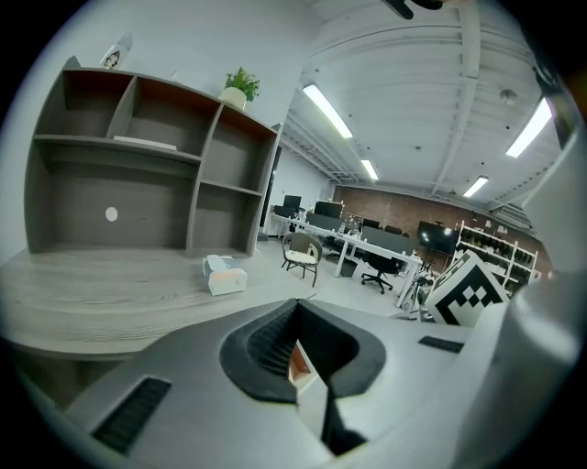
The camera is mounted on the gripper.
Find the depth of the surface at [246, 293]. Use m. -> 0.33 meters
Find the depth of the surface at [272, 204]. Use m. -> 3.85 meters
Find the depth of the surface at [293, 212]. Use m. -> 3.21 meters
Find the depth of the surface at [294, 169]. Use m. -> 4.02 meters
Find the depth of the surface at [307, 173]. Use m. -> 4.41 meters
Find the depth of the surface at [369, 206]. Use m. -> 4.68 meters
Depth reading at the surface at [195, 180] in m? -> 0.37 meters
how far the surface at [195, 180] from the surface at [294, 169]
Use m. -> 4.09 meters
